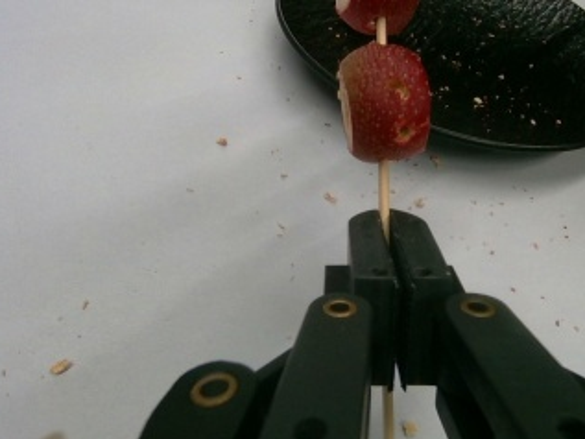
width (the small fruit at (382,78)) = 21 mm
estimated 3D distance, the small fruit at (382,78) to the round black textured plate at (536,87) = 171 mm
distance from camera to the small fruit at (382,78) = 92 mm
camera-to-round black textured plate distance = 224 mm
